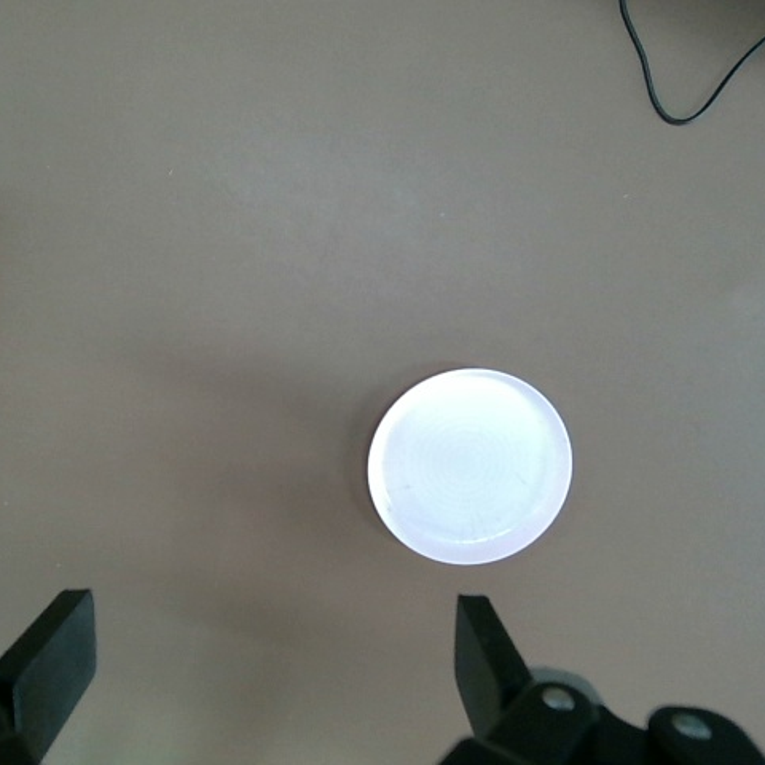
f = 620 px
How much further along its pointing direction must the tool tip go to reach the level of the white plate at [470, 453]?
The white plate at [470, 453]: 39.7 cm.
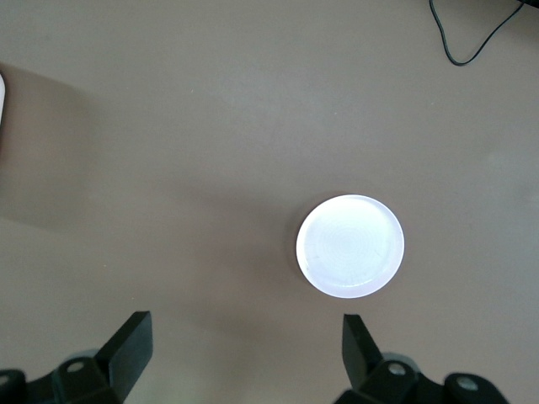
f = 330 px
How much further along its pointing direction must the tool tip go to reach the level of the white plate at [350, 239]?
The white plate at [350, 239]: 39.7 cm.
